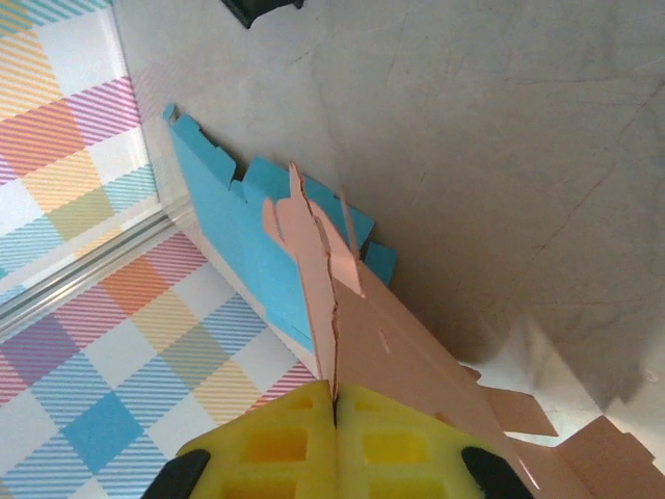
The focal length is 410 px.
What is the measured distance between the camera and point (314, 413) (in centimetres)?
7.6

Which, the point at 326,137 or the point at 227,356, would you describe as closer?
the point at 326,137

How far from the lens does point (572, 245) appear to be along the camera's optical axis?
21.0 centimetres

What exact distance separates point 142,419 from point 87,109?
18.67 inches

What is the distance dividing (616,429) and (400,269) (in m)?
0.175

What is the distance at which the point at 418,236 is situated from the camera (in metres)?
0.292

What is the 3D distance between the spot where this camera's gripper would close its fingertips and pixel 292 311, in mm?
390

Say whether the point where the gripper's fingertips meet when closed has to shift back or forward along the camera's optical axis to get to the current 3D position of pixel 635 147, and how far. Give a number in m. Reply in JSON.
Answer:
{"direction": "forward", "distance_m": 0.071}

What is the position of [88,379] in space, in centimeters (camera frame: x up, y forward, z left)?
(-21.1, 66.3, 39.1)

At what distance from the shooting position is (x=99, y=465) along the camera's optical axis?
617 mm

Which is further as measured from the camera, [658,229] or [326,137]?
[326,137]

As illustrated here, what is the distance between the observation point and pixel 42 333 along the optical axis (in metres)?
0.676

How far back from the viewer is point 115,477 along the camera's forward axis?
0.615 m

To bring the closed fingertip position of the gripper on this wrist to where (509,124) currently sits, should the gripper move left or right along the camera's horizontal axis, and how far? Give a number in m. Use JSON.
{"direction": "right", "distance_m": 0.086}

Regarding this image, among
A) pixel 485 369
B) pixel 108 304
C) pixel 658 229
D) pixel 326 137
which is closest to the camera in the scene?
pixel 658 229

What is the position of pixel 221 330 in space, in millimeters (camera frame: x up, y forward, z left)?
(-145, 746, 194)

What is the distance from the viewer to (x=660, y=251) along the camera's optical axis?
7.12 inches

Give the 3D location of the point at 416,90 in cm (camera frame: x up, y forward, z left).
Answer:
(8.7, 22.2, -4.8)

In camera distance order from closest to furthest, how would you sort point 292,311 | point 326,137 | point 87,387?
1. point 326,137
2. point 292,311
3. point 87,387

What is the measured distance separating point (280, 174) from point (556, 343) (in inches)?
9.49

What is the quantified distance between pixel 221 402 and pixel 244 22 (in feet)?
2.046

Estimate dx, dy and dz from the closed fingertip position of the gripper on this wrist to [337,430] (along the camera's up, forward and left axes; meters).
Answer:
(0.005, -0.024, 0.000)

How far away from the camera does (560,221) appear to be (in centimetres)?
20.7

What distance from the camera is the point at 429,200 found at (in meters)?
0.263

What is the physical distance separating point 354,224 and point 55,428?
612mm

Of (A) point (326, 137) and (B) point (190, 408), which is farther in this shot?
(B) point (190, 408)

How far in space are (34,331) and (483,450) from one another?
2.643 ft
